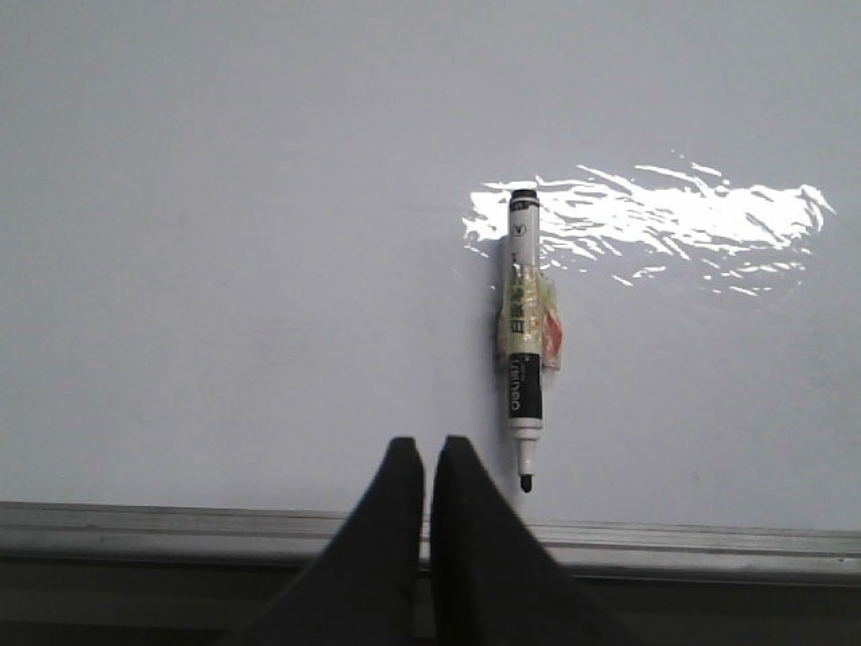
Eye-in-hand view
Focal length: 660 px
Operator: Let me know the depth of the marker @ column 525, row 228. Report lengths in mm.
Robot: The camera is 307 millimetres from the marker @ column 525, row 228.
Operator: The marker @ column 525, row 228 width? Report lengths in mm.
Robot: My estimate is 15 millimetres.
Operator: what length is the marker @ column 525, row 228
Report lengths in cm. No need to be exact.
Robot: It comes to about 14 centimetres.
